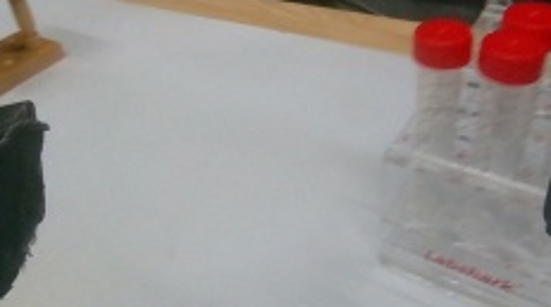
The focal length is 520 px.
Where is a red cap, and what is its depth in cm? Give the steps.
Position in the image: (442, 36)
Endpoints: (413, 44), (471, 44)
Size in the image = 471 - 413 = 58 px
Actual size ≈ 1.9 cm
Distance from the camera = focal length · actual size / size in the image = 520 · 1.9 / 58 = 17.0 cm
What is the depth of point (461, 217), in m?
0.215
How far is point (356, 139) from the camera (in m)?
0.337
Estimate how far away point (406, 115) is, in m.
0.350
